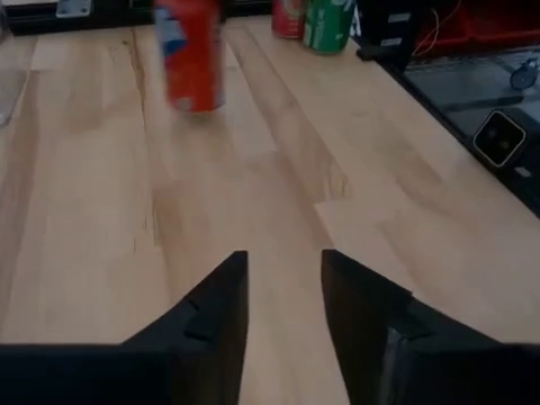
- Which has the lower depth value, the point at (278,282) or the point at (181,173)?
(1) the point at (181,173)
(2) the point at (278,282)
- 2
- What is the Euclidean distance between the point at (375,200) and the point at (181,173)?
(1) 5 inches
(2) 7 inches
(3) 16 inches
(4) 11 inches
- 2
- Depth to the point at (375,200), please.
(1) 26 inches
(2) 14 inches
- 2
- Estimate the distance from the camera to the point at (343,357).
(1) 13 inches
(2) 2 inches
(3) 3 inches
(4) 7 inches
- 3
- Depth of the point at (299,129) from the viewer?
(1) 16 inches
(2) 69 inches
(3) 43 inches
(4) 26 inches
- 1
- What's the depth to the point at (366,141)?
(1) 26 inches
(2) 16 inches
- 2
- Depth reading at the point at (189,349)?
(1) 13 inches
(2) 4 inches
(3) 2 inches
(4) 7 inches
- 3
